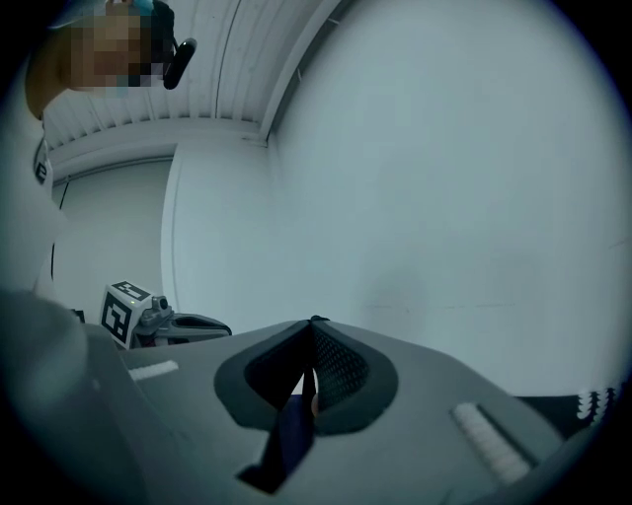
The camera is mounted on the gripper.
Which is nearest the camera out of the pale wall seen at [445, 196] and the spot at [361, 190]? Answer in a sentence. -> Of the two, the pale wall seen at [445, 196] and the spot at [361, 190], the one nearest the camera is the pale wall seen at [445, 196].
What's the depth to the spot at [416, 150]? A rough figure will do. Answer in a sentence. -> The camera is separated from the spot at [416, 150] by 16 in.
I want to know how far the spot at [218, 315] is from the camera. A rough figure will do. Answer in a sentence. -> The camera is separated from the spot at [218, 315] by 43 in.
depth from camera for the spot at [292, 318]
A rough figure will do. Answer in a sentence. -> From the viewpoint of this photo, the spot at [292, 318] is 51 in away.
camera to the spot at [192, 278] distance pls
A rough figure will do. Answer in a sentence. -> The camera sees the spot at [192, 278] at a depth of 42 in.
What's the distance to the spot at [271, 306] from the camera position? A rough figure will do. Answer in a sentence. -> From the lens, the spot at [271, 306] is about 52 in away.
For this image, determine the depth of the spot at [186, 264]. A rough figure will do. Answer in a sentence. -> In this image, the depth of the spot at [186, 264] is roughly 42 in.
